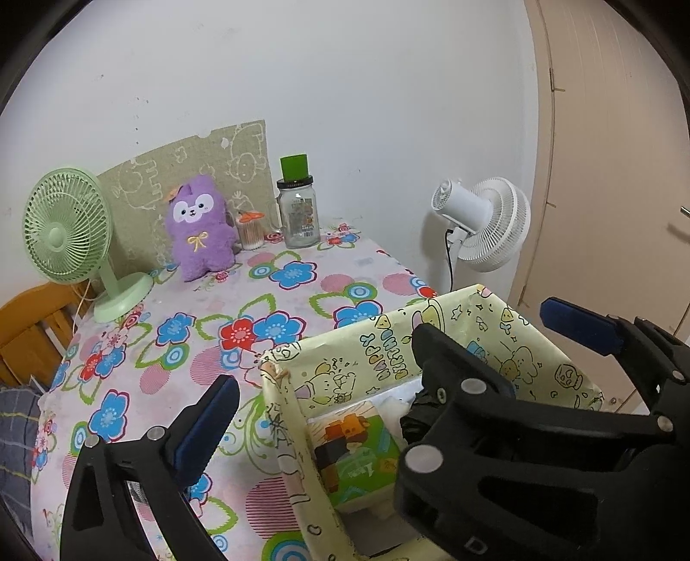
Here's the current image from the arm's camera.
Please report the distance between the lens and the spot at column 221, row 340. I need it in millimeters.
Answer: 324 mm.
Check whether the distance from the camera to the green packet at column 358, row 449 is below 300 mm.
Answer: Yes.
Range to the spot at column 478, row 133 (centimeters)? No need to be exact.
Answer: 69 cm.
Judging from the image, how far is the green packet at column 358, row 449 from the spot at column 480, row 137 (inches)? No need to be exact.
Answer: 38 in.
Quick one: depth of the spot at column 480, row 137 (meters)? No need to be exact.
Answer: 0.70 m.
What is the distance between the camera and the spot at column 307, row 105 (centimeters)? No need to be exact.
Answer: 49 cm.
